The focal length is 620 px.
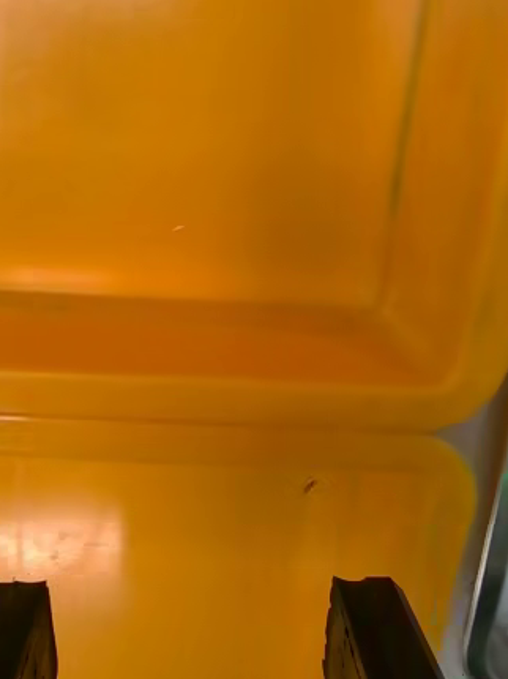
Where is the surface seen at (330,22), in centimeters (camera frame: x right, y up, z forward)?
(2.7, 11.4, 21.9)

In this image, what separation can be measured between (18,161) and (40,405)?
9.6cm

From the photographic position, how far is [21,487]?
27.0 centimetres

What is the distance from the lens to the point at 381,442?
0.679 ft

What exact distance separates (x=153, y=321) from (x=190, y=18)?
0.111 meters

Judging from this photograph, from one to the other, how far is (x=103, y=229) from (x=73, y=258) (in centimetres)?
1.7

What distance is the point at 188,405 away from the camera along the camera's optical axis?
0.195 m

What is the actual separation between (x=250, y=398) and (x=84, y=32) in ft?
0.463

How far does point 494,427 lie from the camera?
0.902ft

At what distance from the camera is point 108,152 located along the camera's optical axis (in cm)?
22.5

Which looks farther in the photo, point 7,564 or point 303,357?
point 7,564

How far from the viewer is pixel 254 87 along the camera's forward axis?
22.4 cm

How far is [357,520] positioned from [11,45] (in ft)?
0.811

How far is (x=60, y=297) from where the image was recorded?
0.795ft

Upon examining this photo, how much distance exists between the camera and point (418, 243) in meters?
0.230

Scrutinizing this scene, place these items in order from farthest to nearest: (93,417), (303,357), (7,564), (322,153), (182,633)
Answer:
(182,633) → (7,564) → (322,153) → (303,357) → (93,417)

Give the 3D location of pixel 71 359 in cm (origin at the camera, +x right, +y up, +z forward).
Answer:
(-5.9, -0.6, 19.8)

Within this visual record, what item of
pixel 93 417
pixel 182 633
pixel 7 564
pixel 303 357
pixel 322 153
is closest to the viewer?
pixel 93 417

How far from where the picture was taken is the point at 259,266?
248 mm

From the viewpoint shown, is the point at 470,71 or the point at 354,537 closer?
the point at 470,71

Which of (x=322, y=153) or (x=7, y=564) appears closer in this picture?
(x=322, y=153)

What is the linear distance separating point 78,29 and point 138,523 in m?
0.208

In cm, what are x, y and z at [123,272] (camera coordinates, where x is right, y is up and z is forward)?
(-5.2, 2.7, 24.2)
